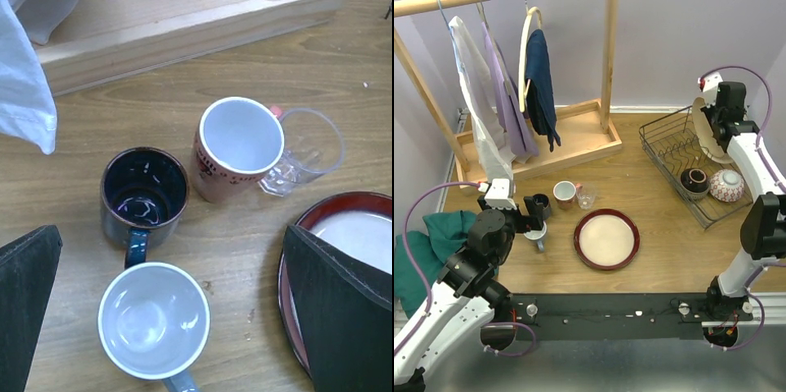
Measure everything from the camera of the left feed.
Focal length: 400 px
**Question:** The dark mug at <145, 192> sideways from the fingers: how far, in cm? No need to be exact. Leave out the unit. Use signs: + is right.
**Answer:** -3

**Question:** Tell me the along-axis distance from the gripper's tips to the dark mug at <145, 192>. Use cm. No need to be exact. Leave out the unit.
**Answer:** 14

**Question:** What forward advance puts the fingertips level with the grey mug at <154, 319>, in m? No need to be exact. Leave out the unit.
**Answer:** 0.04

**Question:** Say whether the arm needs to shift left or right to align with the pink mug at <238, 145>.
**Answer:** right

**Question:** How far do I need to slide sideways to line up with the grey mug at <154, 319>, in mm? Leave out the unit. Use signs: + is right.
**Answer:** -20

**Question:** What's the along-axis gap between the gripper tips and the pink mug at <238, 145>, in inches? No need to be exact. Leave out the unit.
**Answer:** 7

